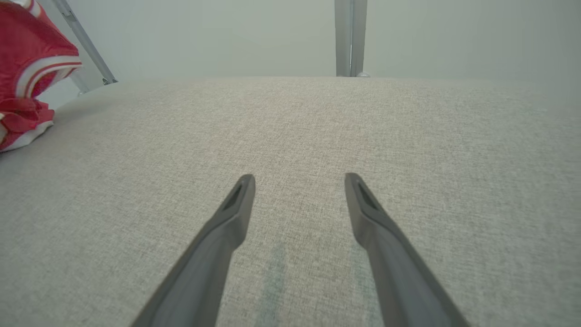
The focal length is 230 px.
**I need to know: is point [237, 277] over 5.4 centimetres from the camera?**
Yep

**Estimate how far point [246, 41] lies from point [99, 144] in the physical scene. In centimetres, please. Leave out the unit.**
47.6

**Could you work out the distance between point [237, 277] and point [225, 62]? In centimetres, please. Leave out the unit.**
67.6

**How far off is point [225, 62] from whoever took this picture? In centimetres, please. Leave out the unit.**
67.1

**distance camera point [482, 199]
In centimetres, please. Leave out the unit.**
13.7

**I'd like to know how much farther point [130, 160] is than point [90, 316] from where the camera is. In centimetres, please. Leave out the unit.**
10.0

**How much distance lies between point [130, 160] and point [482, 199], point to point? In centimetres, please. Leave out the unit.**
29.7

